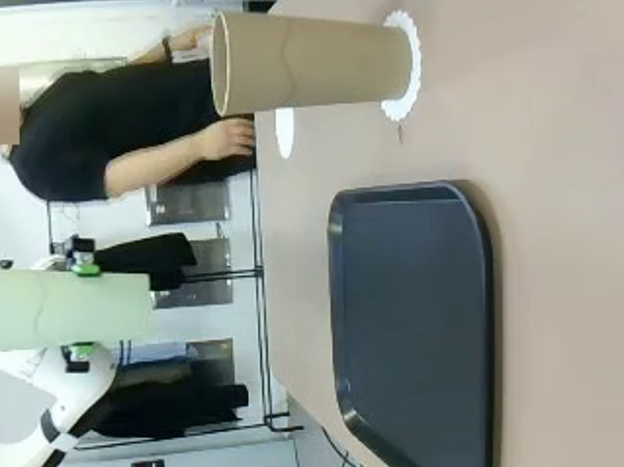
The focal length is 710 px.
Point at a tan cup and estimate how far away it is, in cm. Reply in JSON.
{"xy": [272, 61], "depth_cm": 52.9}
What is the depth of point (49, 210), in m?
4.057
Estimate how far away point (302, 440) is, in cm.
436.5
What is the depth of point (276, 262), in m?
1.098
